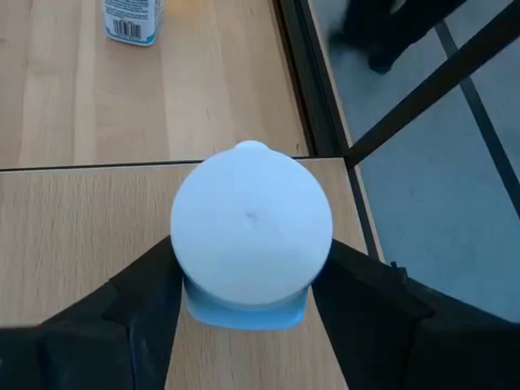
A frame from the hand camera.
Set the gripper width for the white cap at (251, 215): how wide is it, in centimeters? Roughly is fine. Looks like 4 cm.
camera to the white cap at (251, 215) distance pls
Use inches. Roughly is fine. It's roughly 3 in from the lens.
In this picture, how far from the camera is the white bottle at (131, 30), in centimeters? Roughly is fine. The depth is 25 cm.
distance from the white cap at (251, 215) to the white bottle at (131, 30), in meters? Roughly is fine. ~0.22 m
